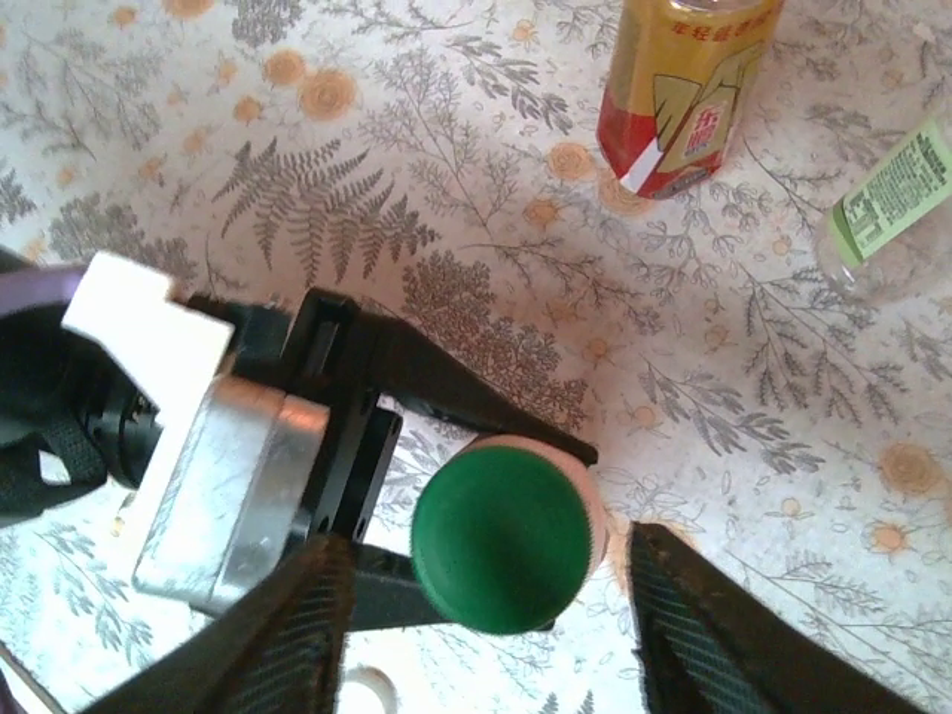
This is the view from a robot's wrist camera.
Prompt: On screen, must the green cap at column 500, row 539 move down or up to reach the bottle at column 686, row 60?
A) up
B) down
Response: A

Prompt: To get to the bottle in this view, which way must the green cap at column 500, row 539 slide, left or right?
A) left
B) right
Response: B

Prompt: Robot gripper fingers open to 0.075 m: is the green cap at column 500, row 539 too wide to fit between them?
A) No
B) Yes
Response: A

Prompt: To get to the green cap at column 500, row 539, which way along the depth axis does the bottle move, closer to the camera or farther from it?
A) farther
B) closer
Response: B

